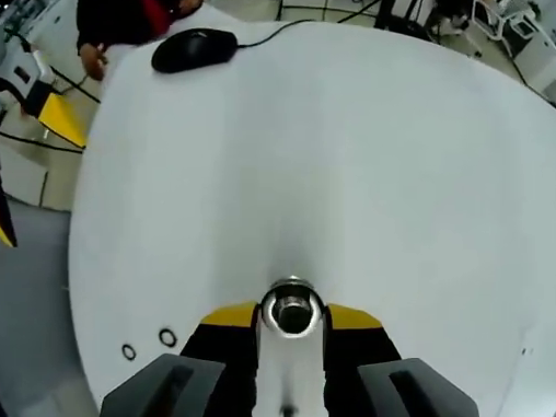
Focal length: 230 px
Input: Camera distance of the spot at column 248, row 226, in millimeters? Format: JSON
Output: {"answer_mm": 183}
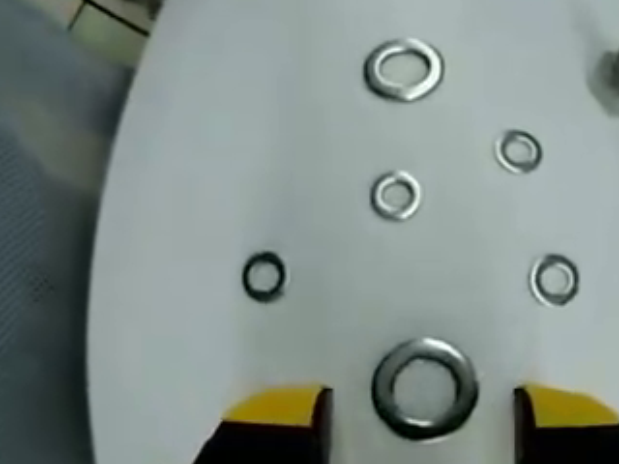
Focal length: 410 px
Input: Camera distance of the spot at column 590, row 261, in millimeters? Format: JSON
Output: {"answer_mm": 122}
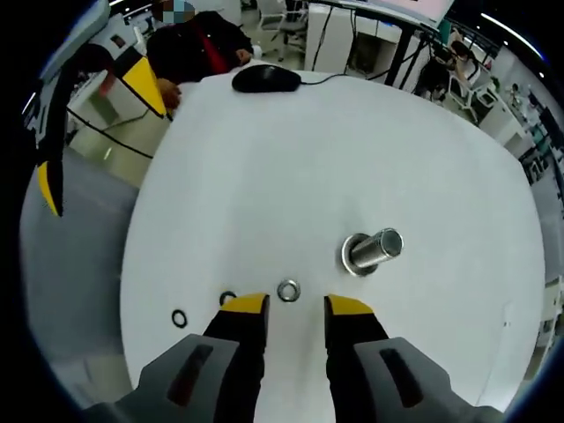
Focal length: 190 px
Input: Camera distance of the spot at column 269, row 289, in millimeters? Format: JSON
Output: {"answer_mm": 148}
